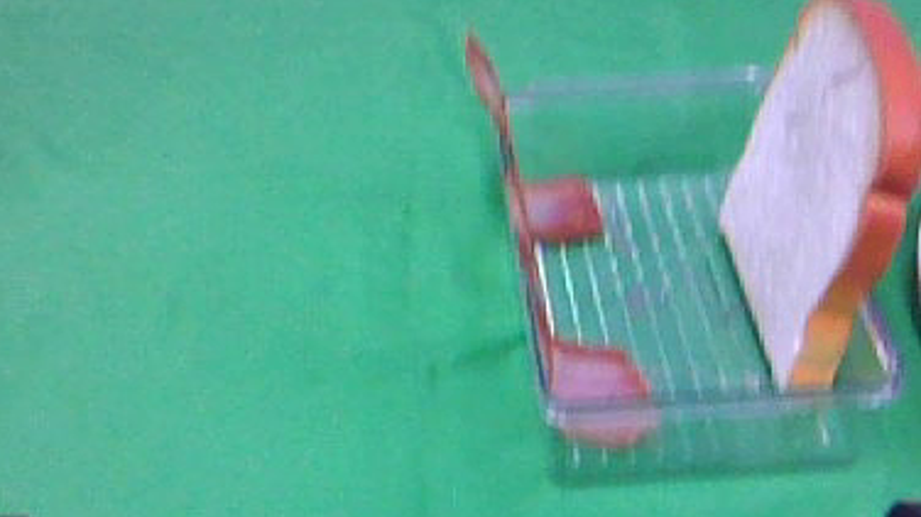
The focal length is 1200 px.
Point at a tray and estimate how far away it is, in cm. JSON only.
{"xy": [598, 256], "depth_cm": 55.5}
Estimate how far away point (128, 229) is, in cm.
57.1
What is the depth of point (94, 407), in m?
0.496
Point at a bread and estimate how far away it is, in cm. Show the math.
Location: (821, 184)
Opposite edges: (761, 341), (893, 16)
Apparent span = √((893 − 761)² + (341 − 16)²) = 351 px
Real span ≈ 14.1 cm
Distance from the camera = focal length × real span ÷ apparent span = 1200 × 14.1 ÷ 351 = 48.2 cm
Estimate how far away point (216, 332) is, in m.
0.525
